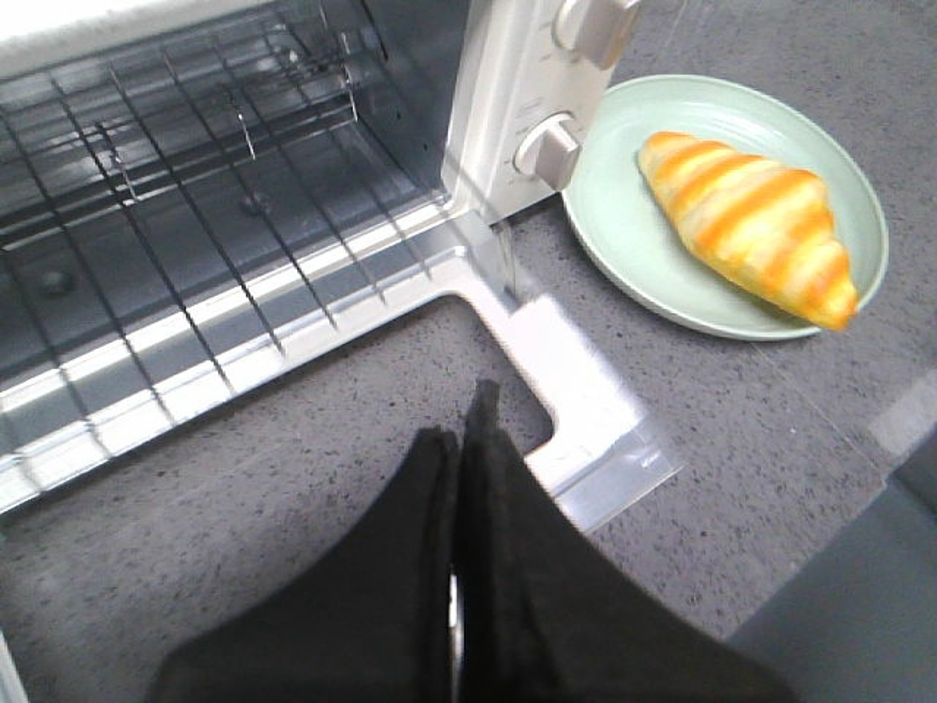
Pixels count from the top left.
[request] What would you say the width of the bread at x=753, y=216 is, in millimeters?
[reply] 66 millimeters
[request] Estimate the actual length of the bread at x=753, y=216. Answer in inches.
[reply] 5.3 inches
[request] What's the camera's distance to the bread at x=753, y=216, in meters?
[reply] 0.372 meters
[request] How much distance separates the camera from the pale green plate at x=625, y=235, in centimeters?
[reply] 42.1 centimeters
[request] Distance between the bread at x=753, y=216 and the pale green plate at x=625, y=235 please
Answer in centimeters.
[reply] 7.3 centimeters
